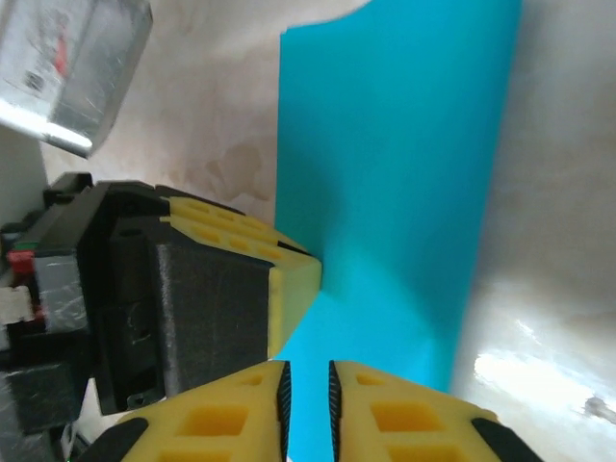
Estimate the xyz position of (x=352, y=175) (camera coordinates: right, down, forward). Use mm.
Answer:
(17, -22, 142)

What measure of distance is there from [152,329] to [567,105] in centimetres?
13.3

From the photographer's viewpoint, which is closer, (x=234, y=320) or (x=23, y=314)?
(x=23, y=314)

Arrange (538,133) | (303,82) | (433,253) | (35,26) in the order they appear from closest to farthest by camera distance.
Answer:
(35,26) < (538,133) < (433,253) < (303,82)

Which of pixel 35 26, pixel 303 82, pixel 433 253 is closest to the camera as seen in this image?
pixel 35 26

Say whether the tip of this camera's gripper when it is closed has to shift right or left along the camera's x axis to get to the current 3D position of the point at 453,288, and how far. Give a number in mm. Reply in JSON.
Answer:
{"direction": "right", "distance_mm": 48}

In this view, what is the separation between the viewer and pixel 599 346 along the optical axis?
0.103 meters

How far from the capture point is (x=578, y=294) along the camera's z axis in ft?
0.340

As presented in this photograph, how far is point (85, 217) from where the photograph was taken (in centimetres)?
10.6

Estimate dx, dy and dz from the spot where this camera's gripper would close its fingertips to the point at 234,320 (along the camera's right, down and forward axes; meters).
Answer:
(-0.024, -0.008, 0.026)

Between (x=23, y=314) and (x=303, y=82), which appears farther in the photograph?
(x=303, y=82)

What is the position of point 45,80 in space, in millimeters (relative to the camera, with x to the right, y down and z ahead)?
(-57, -34, 82)

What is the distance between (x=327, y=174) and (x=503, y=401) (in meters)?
0.100

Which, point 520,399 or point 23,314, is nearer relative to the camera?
point 23,314

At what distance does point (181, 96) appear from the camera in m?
0.199

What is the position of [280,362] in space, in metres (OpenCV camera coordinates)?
(-0.006, 0.029, 0.086)

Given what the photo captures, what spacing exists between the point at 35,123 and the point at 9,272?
0.036m

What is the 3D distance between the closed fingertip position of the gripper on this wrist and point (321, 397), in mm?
86

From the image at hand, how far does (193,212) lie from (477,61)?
0.107m

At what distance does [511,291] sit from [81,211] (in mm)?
130

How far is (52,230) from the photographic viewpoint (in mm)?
97

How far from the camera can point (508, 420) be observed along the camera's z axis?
0.121 metres

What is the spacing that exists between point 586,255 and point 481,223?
2.8 centimetres

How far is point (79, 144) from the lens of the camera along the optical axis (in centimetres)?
9.0

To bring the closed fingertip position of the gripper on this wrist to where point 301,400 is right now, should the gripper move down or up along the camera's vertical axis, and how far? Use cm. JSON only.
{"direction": "down", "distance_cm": 4.3}

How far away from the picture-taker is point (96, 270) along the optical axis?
0.105m

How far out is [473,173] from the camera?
11.6 centimetres
